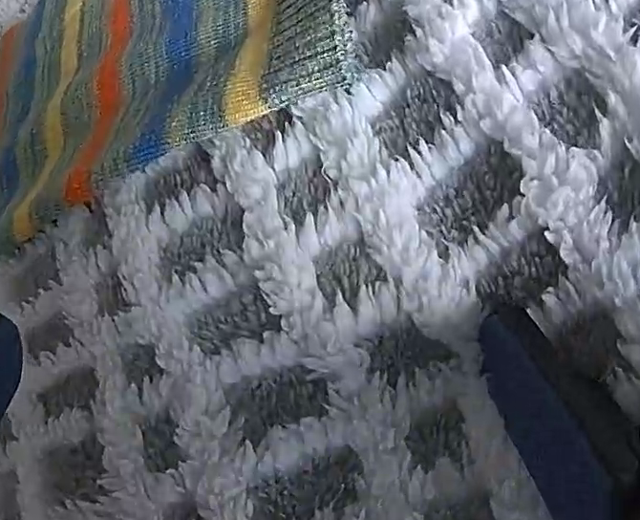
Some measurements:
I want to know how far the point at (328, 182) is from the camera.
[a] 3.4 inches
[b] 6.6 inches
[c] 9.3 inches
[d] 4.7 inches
[d]
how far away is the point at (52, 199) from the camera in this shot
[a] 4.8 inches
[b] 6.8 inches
[b]
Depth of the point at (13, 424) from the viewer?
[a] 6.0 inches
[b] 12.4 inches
[a]
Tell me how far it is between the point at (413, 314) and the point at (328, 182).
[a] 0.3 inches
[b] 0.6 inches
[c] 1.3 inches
[c]
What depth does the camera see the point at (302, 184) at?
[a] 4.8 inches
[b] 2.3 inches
[a]
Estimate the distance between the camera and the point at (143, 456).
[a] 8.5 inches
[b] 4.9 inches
[b]
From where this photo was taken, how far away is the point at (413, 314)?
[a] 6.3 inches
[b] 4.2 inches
[b]
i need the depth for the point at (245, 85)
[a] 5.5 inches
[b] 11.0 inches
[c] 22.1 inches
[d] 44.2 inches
[a]
